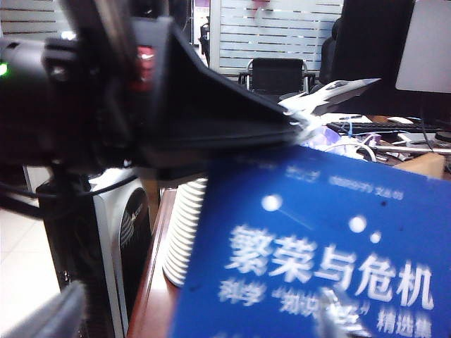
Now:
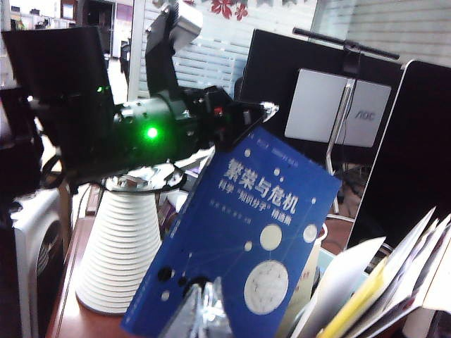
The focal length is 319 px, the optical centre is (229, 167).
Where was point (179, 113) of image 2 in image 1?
moved
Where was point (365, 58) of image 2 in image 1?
out of view
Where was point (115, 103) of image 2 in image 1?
moved
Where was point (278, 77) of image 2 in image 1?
[385, 16]
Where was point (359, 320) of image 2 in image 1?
out of view
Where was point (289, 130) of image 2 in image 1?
[400, 82]
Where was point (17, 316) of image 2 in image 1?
[104, 290]
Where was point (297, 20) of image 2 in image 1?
out of view
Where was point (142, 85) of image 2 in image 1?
[223, 62]
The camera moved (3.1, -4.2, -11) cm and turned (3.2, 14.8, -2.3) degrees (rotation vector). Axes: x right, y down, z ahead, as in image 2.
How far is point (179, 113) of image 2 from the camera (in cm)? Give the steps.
Same point in image 1: it moved, so can't triangulate
Estimated depth: about 27.0 cm
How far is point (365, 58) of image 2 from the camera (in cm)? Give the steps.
Same point in image 1: out of view, so can't triangulate
Estimated depth: about 114.5 cm
